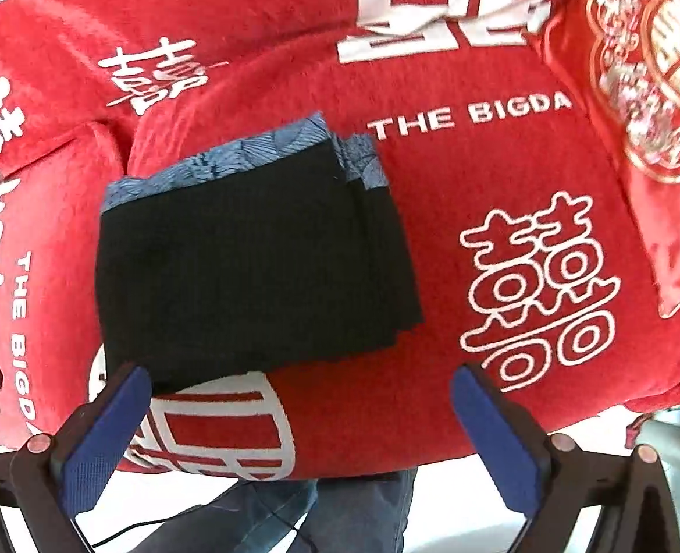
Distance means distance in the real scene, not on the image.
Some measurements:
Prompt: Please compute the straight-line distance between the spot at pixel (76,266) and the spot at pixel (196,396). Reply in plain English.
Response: It comes to 26 cm.

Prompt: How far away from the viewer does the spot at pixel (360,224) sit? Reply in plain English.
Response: I'd estimate 27 cm.

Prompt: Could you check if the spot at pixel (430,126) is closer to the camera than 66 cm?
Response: yes

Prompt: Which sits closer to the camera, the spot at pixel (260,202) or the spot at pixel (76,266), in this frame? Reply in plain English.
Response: That would be the spot at pixel (260,202).

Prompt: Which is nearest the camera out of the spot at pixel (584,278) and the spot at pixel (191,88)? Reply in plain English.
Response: The spot at pixel (584,278) is nearer the lens.

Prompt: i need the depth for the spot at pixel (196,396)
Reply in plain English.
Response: Maybe 33 cm.

